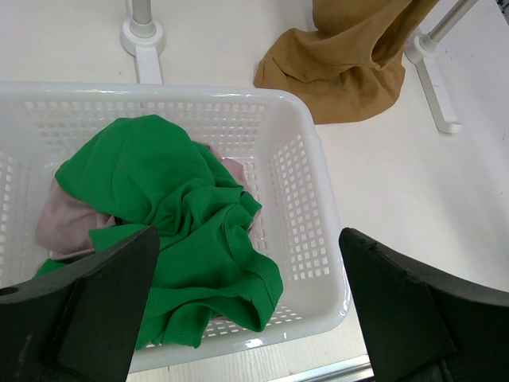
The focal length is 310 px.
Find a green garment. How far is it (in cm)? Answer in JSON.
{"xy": [140, 173], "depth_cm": 28.6}
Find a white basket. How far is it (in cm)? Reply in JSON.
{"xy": [258, 127], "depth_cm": 39.4}
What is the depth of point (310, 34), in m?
0.50
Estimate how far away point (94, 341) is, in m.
0.09
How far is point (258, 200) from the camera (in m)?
0.42
